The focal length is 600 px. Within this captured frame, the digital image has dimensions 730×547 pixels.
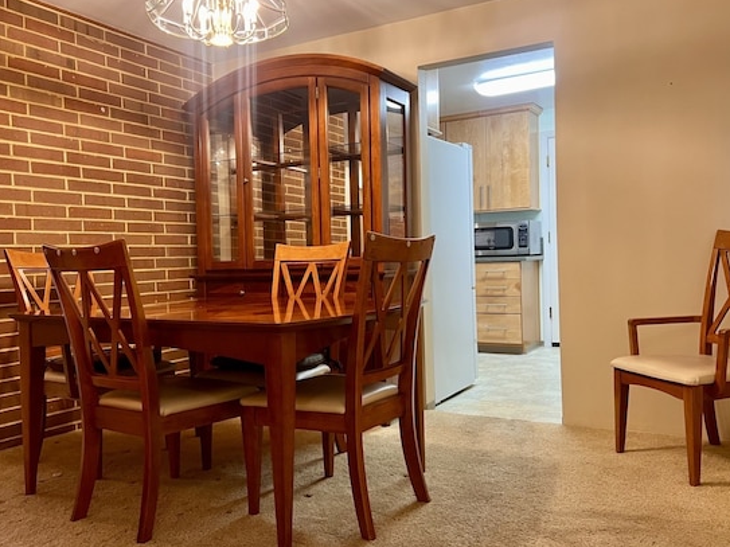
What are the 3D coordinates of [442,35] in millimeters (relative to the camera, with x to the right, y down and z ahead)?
(419, -1278, 3226)

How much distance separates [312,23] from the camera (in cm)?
333

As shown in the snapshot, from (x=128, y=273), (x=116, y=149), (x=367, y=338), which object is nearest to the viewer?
(x=128, y=273)

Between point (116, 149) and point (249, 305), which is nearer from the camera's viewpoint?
point (249, 305)

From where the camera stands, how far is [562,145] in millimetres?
2955

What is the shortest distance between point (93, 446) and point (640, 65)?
2752 millimetres

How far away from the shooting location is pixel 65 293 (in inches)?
73.3

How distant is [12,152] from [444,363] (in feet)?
8.26

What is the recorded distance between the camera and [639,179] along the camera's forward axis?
2.79 m

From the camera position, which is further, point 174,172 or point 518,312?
point 518,312

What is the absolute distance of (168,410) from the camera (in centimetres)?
184

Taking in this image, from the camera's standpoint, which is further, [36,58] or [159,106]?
[159,106]

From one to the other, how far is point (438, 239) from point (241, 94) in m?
1.39

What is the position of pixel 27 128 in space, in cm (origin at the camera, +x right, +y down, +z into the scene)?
(-163, -70, 292)

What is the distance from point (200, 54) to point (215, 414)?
268cm

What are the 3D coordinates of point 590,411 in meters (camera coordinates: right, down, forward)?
(1.10, 0.68, 2.93)

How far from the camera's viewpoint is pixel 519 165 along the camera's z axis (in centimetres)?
546

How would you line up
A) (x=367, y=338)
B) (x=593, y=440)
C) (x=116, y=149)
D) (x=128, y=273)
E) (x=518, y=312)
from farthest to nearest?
(x=518, y=312) → (x=116, y=149) → (x=593, y=440) → (x=367, y=338) → (x=128, y=273)

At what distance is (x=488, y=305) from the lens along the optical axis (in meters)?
5.44

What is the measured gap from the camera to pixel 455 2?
10.1ft

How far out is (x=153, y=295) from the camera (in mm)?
3478

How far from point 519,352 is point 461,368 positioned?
169 cm

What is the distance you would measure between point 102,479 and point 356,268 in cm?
146
